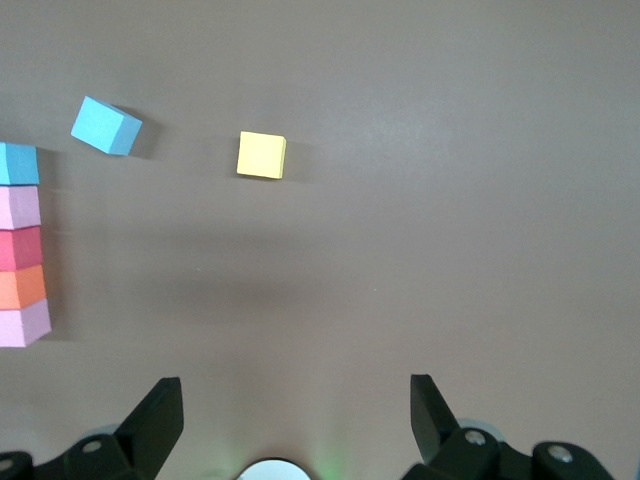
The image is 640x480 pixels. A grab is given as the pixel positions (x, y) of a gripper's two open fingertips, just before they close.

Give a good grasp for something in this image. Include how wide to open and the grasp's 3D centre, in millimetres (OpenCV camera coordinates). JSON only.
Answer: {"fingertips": [[236, 152], [289, 159]], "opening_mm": 82, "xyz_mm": [-90, -130, 587]}

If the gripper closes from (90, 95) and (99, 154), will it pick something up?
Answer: Yes

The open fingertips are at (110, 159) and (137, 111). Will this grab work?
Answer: Yes

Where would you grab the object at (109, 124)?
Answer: [[86, 145], [131, 109]]

